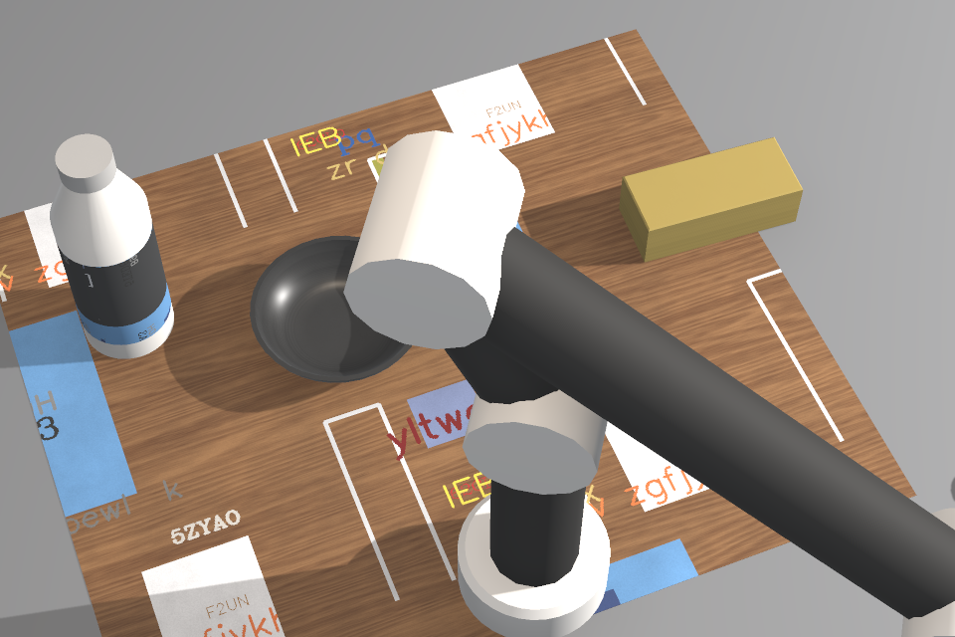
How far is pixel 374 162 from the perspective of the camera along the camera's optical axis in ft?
3.804

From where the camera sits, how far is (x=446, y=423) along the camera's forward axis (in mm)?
1052

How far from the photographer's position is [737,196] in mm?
1103

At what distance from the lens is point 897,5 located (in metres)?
1.238

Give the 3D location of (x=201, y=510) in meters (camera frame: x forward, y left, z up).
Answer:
(1.020, 0.154, -0.107)

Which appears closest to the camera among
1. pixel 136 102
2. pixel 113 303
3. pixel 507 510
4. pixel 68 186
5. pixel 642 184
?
pixel 507 510

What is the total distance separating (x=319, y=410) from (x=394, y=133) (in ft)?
0.691

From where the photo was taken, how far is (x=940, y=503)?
3.361 ft

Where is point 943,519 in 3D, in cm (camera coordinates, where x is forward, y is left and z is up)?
(86.8, -22.1, -9.5)

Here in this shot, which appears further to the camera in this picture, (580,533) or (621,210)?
(621,210)

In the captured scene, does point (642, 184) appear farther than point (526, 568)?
Yes

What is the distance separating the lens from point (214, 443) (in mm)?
1044

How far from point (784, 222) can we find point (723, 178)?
0.051 meters

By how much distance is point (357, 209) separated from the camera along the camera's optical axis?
3.736 feet

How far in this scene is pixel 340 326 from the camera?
108.4 centimetres

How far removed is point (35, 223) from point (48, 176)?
3.7 centimetres

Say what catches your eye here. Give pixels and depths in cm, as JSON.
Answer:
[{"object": "bottle", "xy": [109, 251], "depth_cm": 99.0}]

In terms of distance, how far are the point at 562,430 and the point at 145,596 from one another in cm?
30.3
